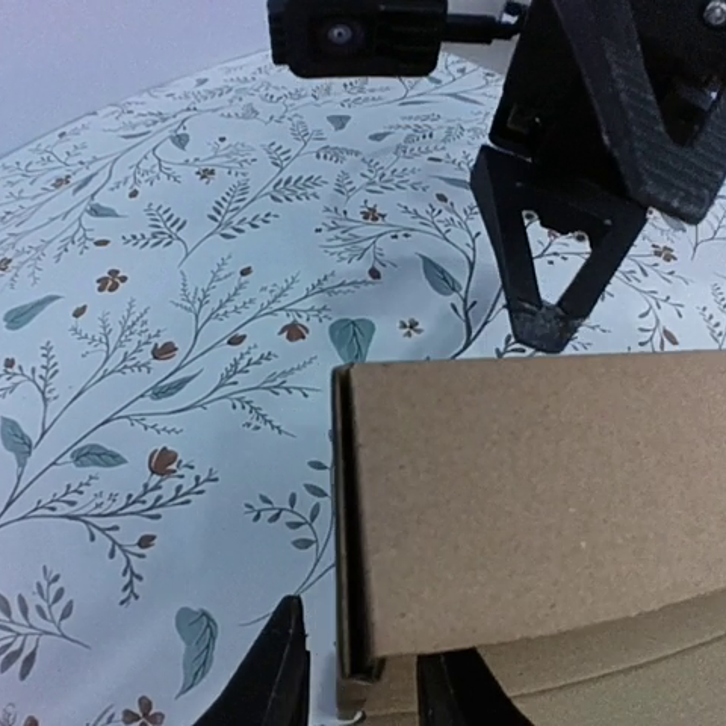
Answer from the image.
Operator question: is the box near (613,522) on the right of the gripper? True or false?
true
